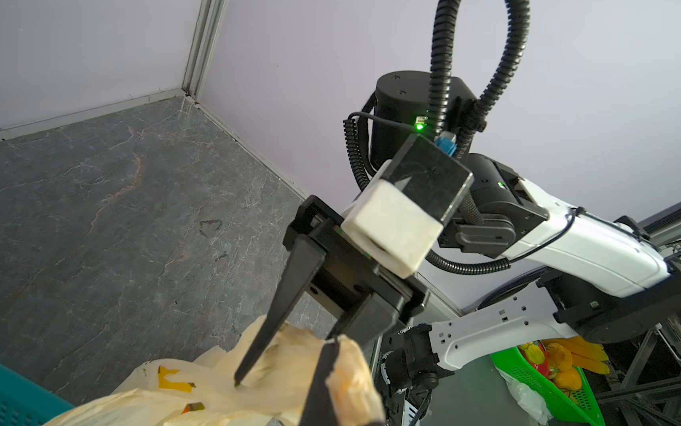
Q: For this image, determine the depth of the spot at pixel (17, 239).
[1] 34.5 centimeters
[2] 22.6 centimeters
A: 1
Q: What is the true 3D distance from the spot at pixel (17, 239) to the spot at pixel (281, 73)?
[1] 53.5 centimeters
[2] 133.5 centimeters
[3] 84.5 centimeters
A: 1
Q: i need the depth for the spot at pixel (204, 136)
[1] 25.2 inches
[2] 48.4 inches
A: 1
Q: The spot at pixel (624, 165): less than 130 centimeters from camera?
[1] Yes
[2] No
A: 1
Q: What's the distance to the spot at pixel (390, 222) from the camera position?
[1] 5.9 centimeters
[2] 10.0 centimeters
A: 2
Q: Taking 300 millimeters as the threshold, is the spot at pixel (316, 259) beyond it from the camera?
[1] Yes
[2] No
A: 2
